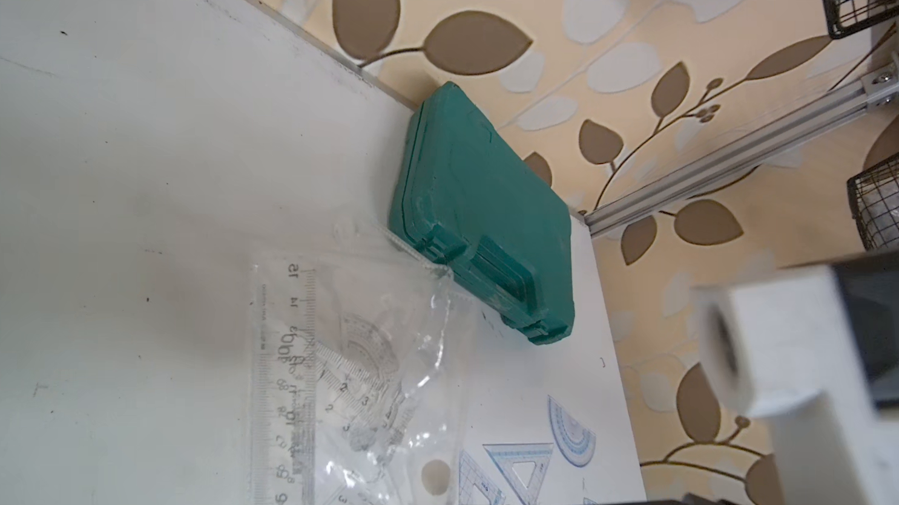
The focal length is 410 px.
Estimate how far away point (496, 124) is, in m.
0.542
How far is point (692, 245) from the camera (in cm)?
66.9
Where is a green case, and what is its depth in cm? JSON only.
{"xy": [477, 213], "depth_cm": 39.0}
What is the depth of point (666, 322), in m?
0.677
